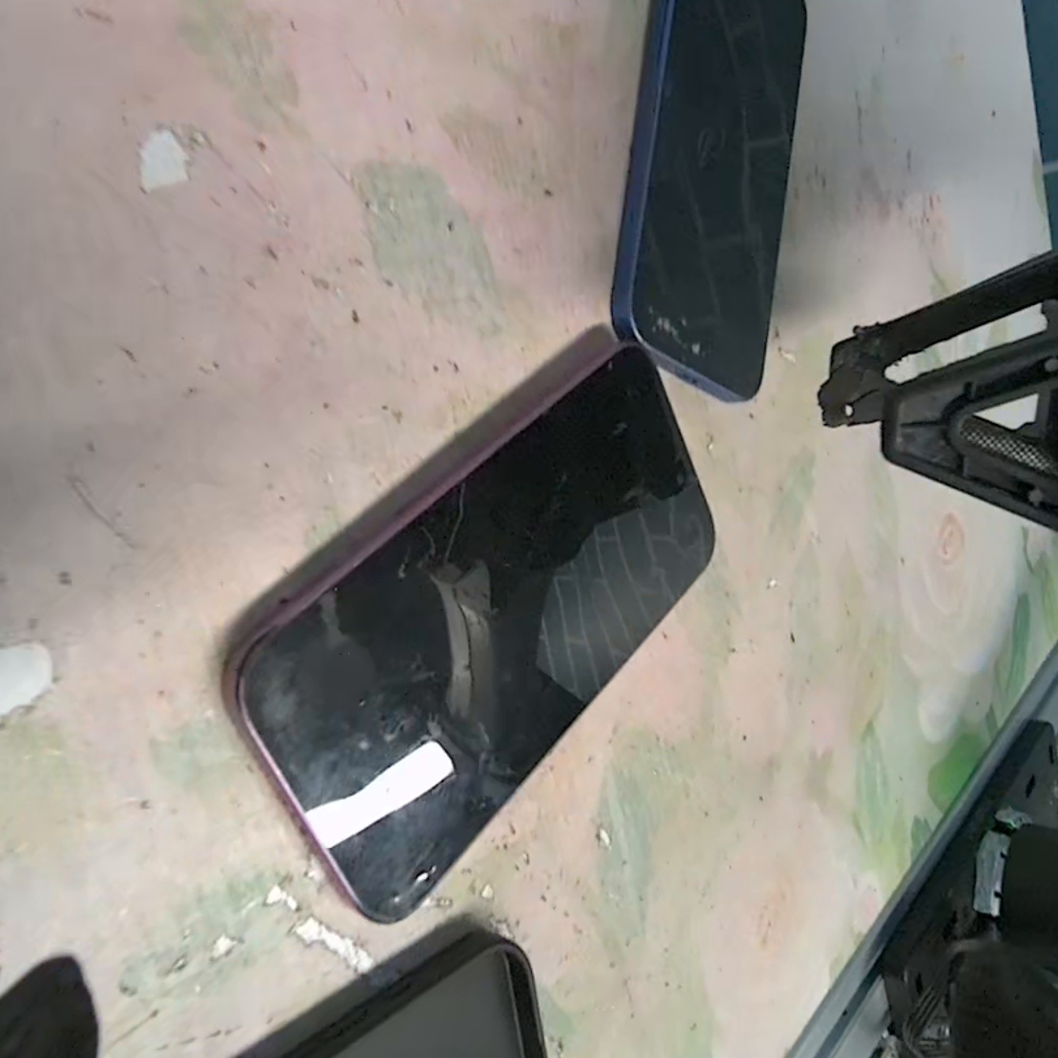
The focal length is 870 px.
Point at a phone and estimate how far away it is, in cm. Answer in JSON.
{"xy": [425, 667], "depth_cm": 20.4}
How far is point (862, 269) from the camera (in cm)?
37.0
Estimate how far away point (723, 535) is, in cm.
29.6
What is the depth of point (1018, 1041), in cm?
8.0
